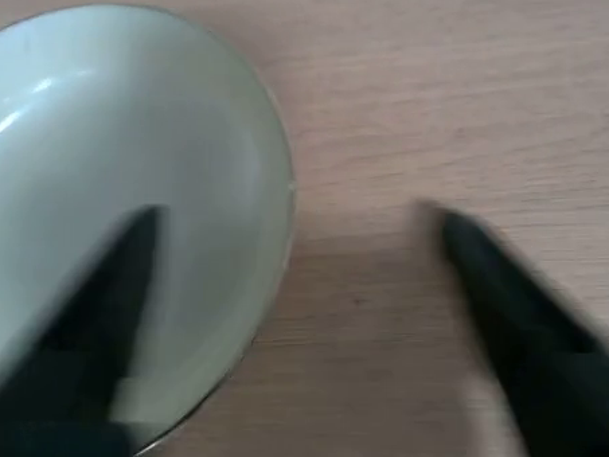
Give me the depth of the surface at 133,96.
About 13.4 centimetres
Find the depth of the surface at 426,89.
About 13.0 centimetres
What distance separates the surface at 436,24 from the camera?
About 13.7 centimetres
